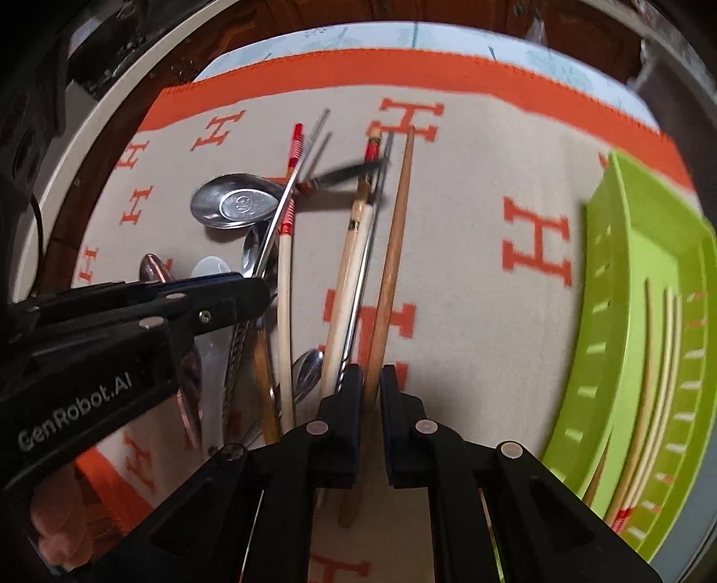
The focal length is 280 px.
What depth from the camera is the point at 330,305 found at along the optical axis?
5.26 inches

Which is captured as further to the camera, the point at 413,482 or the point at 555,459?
the point at 555,459

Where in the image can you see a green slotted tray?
(628, 323)

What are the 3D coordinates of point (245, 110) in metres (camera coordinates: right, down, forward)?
(-0.112, -0.175, 0.179)

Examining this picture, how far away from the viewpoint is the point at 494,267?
0.125 meters

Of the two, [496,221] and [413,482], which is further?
[496,221]

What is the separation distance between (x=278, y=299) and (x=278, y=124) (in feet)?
0.463

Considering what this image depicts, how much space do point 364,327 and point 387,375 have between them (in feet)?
0.094

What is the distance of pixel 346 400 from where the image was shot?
9.3 cm

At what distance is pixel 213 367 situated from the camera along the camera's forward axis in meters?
0.119

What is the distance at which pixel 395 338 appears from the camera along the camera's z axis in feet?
0.413

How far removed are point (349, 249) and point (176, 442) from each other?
0.165 meters

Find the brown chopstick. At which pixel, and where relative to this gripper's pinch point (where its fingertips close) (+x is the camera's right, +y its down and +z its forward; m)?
[395, 251], offset (0.010, -0.064, 0.003)

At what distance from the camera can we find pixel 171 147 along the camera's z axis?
0.190 meters

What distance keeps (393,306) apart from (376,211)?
0.052 meters

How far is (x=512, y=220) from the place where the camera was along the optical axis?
128mm

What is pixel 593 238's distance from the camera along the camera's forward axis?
0.109 metres

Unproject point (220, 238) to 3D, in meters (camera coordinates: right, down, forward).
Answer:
(-0.096, -0.044, 0.152)

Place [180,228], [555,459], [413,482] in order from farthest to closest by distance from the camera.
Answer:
[180,228] → [555,459] → [413,482]
